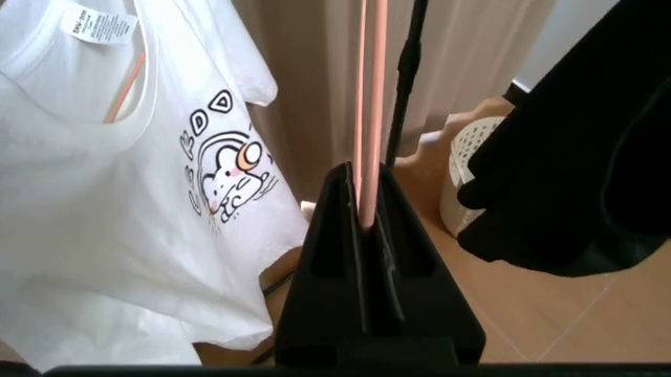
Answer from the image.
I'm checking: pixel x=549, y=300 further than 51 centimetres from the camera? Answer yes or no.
Yes.
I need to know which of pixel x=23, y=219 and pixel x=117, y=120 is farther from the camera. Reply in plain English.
In this photo, of pixel x=23, y=219 and pixel x=117, y=120, the more distant one is pixel x=117, y=120.
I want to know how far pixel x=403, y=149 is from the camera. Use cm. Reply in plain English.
The distance from the camera to pixel x=403, y=149 is 137.3 centimetres.
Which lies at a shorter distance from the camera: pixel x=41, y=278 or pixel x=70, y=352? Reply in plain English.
Between pixel x=41, y=278 and pixel x=70, y=352, the one more in the foreground is pixel x=41, y=278.
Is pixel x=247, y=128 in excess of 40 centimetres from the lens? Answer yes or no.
Yes.
